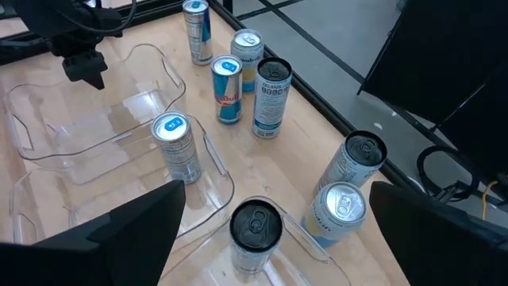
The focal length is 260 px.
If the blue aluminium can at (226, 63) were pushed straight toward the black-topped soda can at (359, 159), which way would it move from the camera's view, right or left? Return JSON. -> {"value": "right"}
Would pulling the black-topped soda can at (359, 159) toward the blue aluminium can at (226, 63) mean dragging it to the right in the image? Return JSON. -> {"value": "no"}
